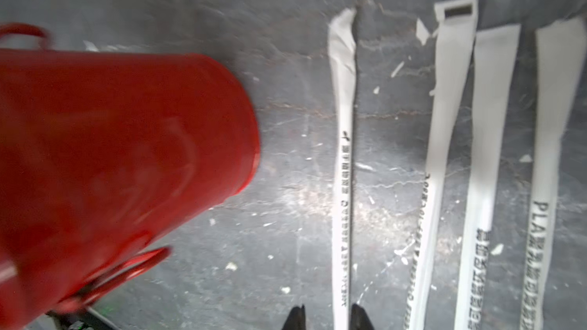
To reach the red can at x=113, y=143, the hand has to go left.
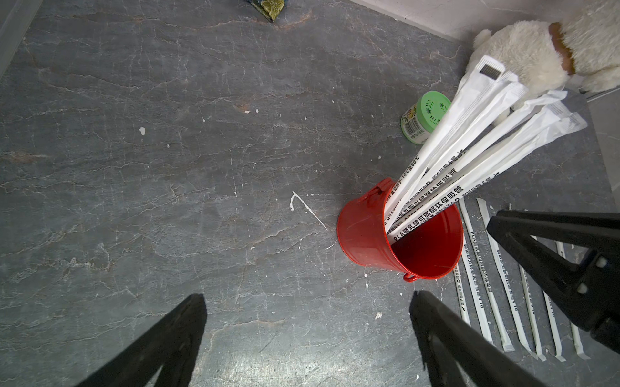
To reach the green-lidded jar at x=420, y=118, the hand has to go right.
